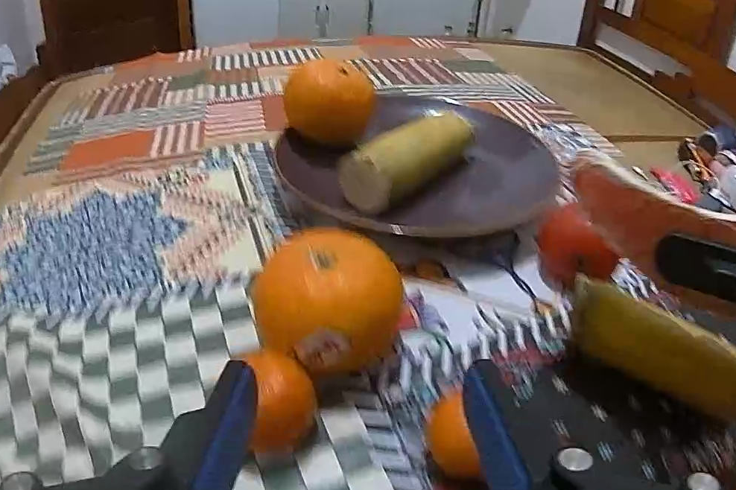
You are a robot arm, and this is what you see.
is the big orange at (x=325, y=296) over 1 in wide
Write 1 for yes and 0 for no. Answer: 1
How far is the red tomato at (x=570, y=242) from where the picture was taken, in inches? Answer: roughly 8.7 in
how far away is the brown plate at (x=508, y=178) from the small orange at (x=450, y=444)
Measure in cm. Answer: roughly 21.0 cm
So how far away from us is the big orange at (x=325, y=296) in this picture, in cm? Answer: roughly 16.7 cm
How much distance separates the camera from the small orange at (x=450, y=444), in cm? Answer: roughly 14.3 cm
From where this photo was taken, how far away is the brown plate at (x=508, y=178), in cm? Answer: roughly 30.3 cm
